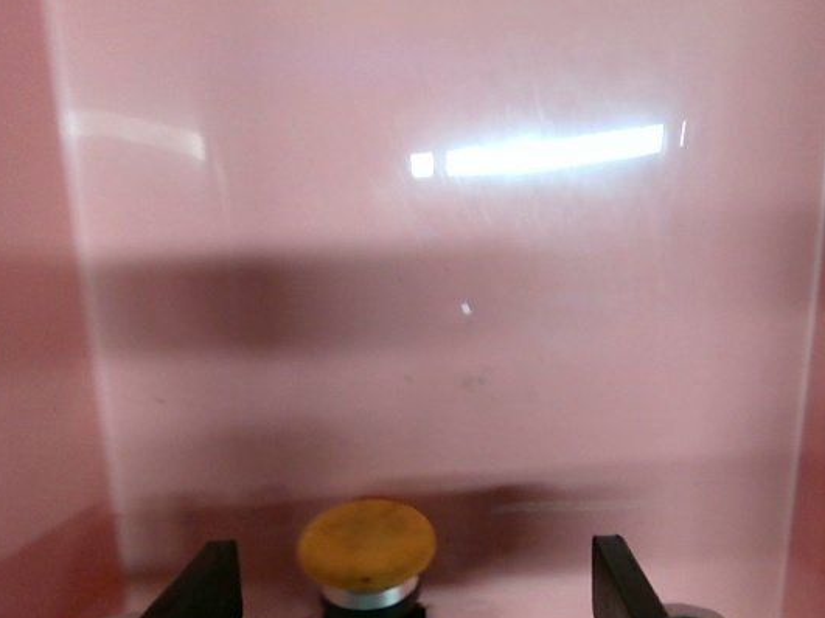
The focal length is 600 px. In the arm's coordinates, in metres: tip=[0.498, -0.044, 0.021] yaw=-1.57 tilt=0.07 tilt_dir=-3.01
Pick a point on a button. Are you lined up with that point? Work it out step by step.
Button: at (368, 586)
Where the gripper would land: (418, 543)
Error right in the picture ≈ -0.013 m
Error up in the picture ≈ -0.006 m
Picture right, in the arm's axes = (cos(yaw), sin(yaw)) = (cos(-1.57), sin(-1.57)) = (0.001, -1.000)
Picture up, in the arm's axes = (-sin(yaw), cos(yaw)) = (1.000, 0.001)
Move = error right × picture right + error up × picture up = -0.013 × (0.001, -1.000) + (-0.006) × (1.000, 0.001) = (-0.006, 0.013) m
Goal = tip + move = (0.498, -0.044) + (-0.006, 0.013) = (0.492, -0.031) m
Distance to move = √((-0.006)² + 0.013²) = 0.014 m
Lined up (within 0.02 m)? 0.014 < 0.02, so yes
